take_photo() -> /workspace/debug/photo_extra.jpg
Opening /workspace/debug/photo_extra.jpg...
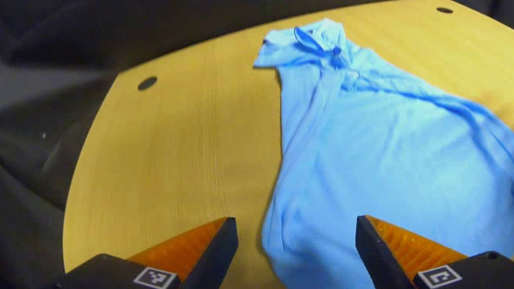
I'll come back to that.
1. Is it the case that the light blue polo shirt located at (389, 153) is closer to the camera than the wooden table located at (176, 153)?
Yes
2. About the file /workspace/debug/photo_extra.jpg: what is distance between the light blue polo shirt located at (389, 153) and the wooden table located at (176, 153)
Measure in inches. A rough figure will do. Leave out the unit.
11
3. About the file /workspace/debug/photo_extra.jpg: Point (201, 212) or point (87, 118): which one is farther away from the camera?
point (87, 118)
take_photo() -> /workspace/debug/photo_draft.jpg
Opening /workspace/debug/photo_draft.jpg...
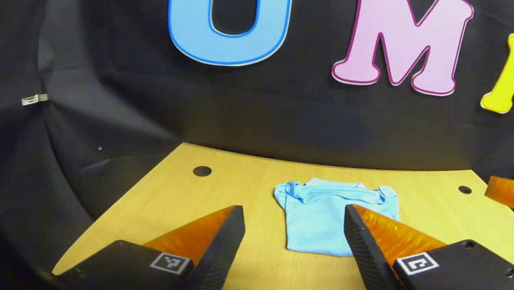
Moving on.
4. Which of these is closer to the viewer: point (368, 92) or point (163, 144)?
point (368, 92)
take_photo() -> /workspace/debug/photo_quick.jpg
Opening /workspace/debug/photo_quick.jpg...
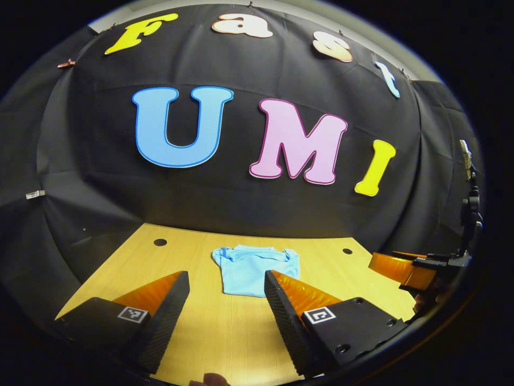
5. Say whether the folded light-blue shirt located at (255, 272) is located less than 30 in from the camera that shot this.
Yes
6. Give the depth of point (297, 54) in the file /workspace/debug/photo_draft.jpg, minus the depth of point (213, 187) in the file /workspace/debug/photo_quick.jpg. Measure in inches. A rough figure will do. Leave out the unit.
-5
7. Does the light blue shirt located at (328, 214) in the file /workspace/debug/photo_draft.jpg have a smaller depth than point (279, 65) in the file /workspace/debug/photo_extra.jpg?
No
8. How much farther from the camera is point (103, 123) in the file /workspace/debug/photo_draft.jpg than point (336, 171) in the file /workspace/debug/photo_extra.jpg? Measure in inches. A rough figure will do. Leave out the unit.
14
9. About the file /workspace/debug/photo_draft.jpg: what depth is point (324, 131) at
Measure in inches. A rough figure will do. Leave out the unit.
23
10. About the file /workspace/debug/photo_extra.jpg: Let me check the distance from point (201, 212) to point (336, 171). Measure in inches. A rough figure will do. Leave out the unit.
6
